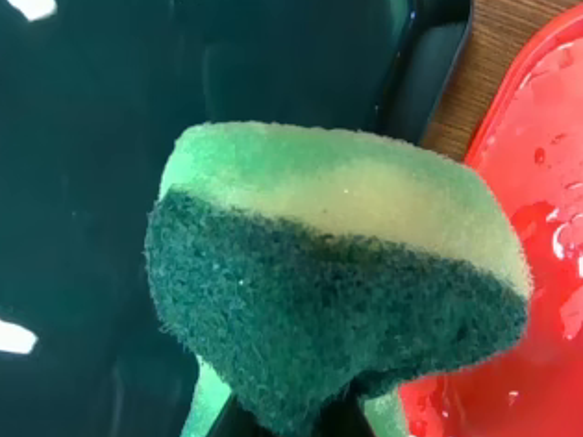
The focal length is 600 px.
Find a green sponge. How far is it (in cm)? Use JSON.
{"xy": [337, 267], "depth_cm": 7.4}
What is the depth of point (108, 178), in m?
0.222
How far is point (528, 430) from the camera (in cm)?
28.0
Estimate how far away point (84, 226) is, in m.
0.226
